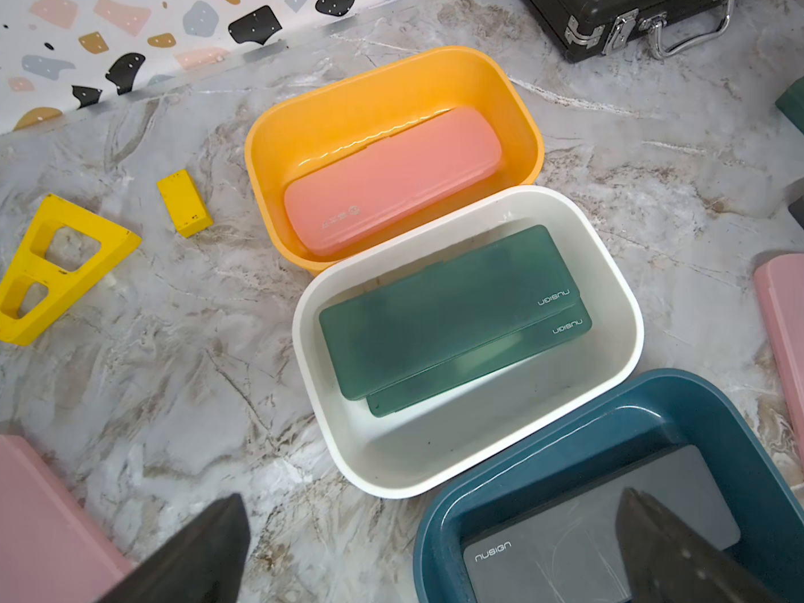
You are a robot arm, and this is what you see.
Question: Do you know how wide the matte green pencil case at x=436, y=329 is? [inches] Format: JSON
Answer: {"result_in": 3.7}

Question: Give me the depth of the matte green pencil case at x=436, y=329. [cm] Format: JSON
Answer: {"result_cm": 29.0}

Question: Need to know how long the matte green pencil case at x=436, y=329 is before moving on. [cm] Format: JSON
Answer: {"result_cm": 19.3}

